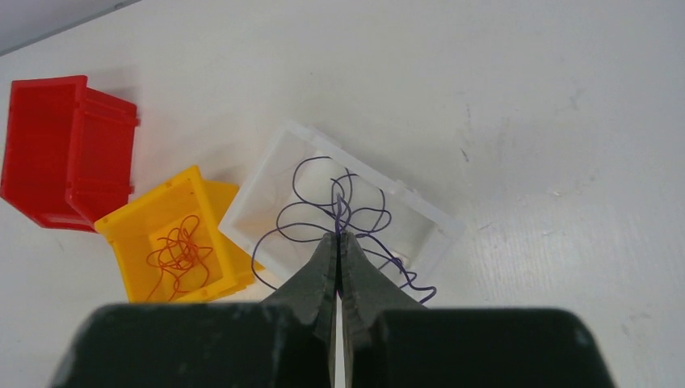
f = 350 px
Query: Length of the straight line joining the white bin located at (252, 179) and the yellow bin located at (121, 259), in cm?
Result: ~21.1 centimetres
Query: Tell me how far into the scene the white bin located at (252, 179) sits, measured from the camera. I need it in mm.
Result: ~309 millimetres
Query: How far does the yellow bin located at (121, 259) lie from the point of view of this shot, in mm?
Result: ~395 millimetres
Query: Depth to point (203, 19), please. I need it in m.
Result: ~0.440 metres
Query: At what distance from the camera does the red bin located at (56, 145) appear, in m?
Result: ~0.458 metres
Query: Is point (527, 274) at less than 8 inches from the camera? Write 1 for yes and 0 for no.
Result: 0
